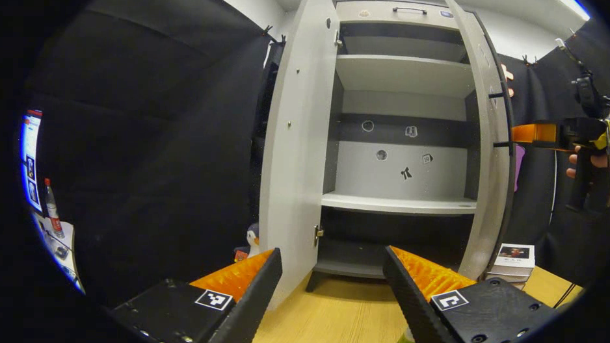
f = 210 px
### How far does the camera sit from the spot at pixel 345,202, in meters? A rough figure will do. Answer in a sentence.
Relative to the camera, the spot at pixel 345,202 sits at a depth of 0.45 meters.

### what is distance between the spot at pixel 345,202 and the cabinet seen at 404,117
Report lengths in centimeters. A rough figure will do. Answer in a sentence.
The cabinet seen at 404,117 lies at a distance from the spot at pixel 345,202 of about 43 centimeters.

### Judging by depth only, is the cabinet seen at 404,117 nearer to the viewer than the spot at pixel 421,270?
no

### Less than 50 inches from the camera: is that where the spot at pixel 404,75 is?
yes

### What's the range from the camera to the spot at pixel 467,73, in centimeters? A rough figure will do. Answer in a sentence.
The distance from the camera to the spot at pixel 467,73 is 40 centimeters.

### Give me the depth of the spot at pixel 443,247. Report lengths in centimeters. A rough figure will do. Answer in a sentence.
The estimated depth of the spot at pixel 443,247 from the camera is 55 centimeters.

